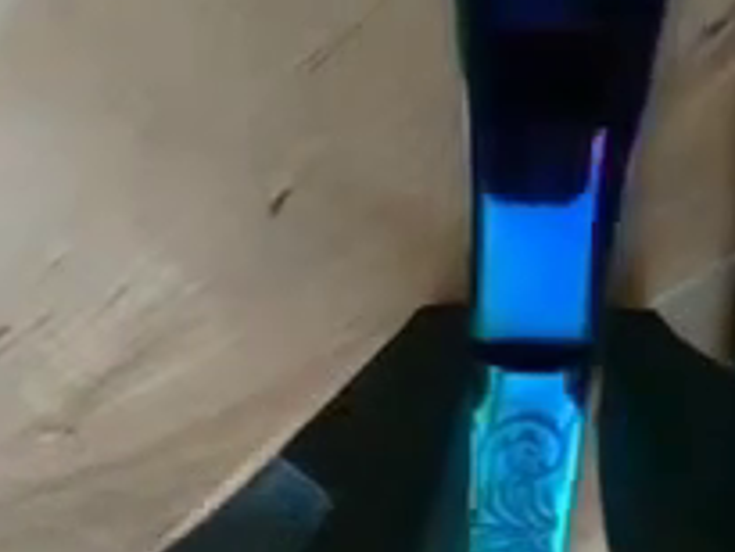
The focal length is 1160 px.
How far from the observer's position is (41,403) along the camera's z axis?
0.390ft

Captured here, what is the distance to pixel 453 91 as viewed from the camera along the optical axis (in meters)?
0.096

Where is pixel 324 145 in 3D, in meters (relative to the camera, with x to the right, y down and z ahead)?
(-0.004, -0.011, 0.100)

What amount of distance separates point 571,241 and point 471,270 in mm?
12

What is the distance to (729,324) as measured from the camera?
0.349 ft

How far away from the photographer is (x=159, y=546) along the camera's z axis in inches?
5.04

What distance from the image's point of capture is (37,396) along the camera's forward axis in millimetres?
118

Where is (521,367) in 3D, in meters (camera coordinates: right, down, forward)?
(0.014, 0.008, 0.104)

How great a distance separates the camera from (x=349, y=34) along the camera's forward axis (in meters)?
0.094

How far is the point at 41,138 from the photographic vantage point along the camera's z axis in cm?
10.2

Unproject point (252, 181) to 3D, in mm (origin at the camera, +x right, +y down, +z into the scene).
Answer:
(-10, -9, 103)

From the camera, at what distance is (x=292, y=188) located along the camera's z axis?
0.337 feet

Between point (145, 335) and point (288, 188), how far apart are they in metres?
0.022

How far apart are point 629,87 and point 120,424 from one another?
0.202 feet

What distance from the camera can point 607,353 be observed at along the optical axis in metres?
0.098

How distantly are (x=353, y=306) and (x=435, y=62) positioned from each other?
26 millimetres
